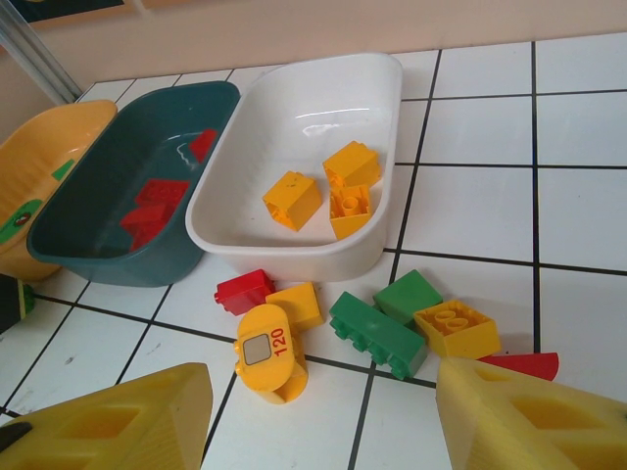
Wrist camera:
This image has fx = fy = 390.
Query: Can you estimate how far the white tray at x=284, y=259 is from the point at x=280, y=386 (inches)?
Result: 3.3
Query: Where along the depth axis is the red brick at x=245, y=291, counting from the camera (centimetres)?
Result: 29.4
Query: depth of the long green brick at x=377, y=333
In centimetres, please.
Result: 24.6
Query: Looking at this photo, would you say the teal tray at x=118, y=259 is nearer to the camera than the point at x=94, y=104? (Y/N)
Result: Y
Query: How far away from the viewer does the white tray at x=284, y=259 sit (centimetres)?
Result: 27.4
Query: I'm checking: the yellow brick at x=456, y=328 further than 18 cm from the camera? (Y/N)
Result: Y
